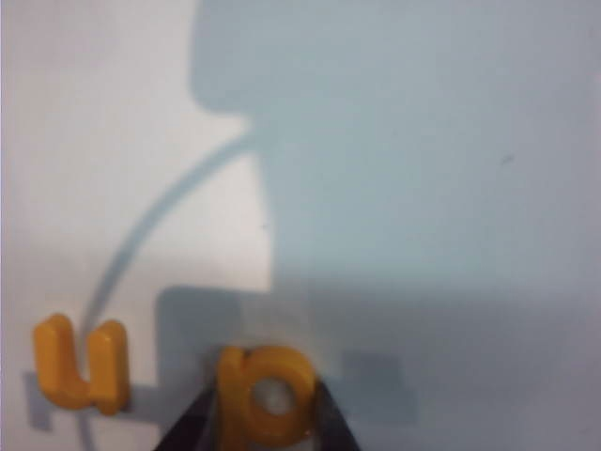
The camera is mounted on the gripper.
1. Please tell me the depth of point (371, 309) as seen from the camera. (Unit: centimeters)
9.7 centimeters
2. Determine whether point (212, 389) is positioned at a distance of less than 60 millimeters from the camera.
No
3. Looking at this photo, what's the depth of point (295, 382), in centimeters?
9.5 centimeters
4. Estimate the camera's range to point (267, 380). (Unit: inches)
3.9 inches
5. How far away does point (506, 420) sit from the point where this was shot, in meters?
0.098 meters
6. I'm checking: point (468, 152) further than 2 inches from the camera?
Yes
